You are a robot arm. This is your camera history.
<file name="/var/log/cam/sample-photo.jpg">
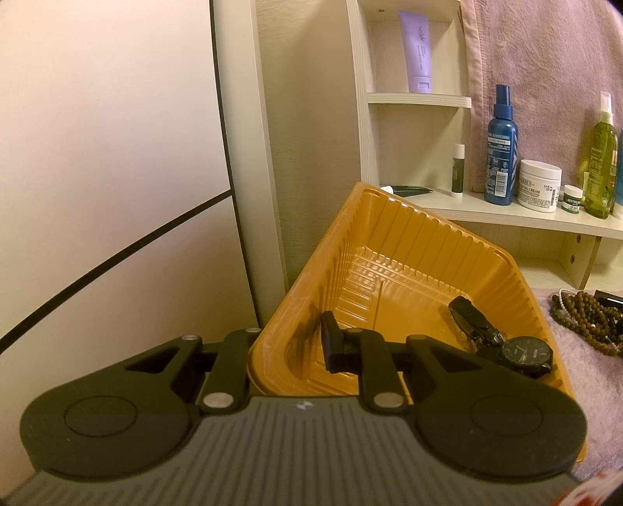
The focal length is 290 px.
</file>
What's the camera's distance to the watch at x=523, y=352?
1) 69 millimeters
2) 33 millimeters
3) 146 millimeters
3
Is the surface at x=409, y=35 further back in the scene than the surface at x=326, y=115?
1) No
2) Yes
1
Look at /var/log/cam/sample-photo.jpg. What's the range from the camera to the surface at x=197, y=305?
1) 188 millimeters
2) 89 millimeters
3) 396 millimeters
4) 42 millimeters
3
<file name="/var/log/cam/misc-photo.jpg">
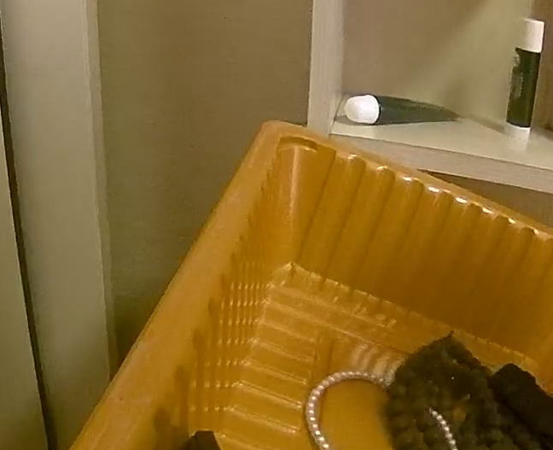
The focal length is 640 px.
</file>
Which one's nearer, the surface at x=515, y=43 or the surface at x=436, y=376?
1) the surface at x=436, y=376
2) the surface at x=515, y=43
1
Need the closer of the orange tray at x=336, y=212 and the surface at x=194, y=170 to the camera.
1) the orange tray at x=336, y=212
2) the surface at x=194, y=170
1
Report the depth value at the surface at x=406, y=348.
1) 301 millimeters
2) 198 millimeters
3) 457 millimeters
1
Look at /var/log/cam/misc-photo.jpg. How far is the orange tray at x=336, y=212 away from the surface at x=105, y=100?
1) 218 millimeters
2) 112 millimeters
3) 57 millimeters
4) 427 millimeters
1
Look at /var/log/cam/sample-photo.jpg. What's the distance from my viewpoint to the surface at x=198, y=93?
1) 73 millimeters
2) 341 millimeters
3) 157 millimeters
2
